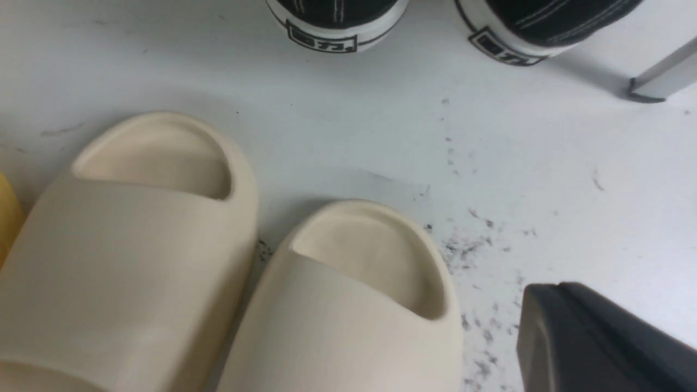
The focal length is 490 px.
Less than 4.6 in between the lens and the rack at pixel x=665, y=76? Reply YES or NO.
NO.
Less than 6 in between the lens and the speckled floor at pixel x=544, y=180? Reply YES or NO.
NO.
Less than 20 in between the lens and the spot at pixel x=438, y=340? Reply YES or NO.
YES.
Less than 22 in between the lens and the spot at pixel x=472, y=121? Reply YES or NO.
YES.
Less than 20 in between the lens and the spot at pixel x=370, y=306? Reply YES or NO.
YES.
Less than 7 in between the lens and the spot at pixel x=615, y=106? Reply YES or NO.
NO.
